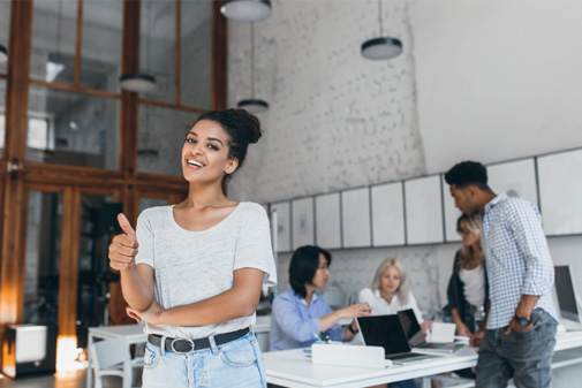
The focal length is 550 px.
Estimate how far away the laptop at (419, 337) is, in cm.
310.2
